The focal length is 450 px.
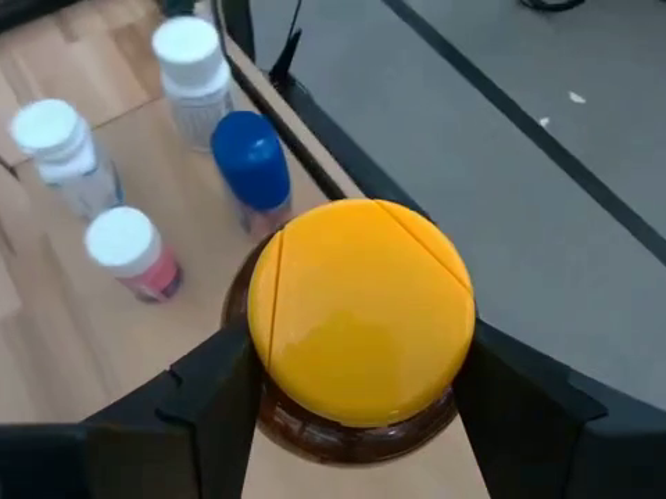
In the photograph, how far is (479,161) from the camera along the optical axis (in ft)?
4.775

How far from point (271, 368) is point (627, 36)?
2151 mm

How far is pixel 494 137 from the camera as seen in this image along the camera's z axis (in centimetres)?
149.5

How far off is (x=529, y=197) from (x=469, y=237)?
0.819 feet

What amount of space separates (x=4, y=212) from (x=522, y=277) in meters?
1.243

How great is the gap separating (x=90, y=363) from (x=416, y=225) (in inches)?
13.14

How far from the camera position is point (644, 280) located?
132.4 centimetres

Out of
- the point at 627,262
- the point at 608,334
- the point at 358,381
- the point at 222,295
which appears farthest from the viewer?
the point at 627,262

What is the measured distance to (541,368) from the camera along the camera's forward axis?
76mm

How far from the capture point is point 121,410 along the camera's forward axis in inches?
2.35

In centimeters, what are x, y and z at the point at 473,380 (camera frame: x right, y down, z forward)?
(2.8, 2.6, 9.1)

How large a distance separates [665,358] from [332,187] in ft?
4.184

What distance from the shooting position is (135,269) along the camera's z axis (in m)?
0.259

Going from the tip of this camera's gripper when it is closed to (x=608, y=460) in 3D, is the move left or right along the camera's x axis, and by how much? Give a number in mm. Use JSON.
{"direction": "right", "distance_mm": 27}

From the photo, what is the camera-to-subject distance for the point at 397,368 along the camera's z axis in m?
0.090

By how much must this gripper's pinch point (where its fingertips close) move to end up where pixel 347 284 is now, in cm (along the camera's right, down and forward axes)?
(-0.4, -1.2, -1.6)

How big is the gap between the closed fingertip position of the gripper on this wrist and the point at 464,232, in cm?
129.9

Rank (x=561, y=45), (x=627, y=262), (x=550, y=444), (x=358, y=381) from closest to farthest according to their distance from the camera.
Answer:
(x=550, y=444), (x=358, y=381), (x=627, y=262), (x=561, y=45)

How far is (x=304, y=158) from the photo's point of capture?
1.333 feet

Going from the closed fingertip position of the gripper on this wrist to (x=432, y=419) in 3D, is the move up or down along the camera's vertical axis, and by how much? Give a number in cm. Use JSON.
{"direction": "down", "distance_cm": 2.1}

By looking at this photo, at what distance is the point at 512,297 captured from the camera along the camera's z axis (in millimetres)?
1279

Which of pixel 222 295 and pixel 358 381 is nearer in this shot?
pixel 358 381

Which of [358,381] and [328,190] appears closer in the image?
[358,381]

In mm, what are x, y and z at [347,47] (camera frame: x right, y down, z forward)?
(51, -726, 1622)

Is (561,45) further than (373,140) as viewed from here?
Yes

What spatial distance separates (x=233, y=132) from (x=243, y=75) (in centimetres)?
21.4

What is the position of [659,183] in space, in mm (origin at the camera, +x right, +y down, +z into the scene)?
(1044, -211, 1466)
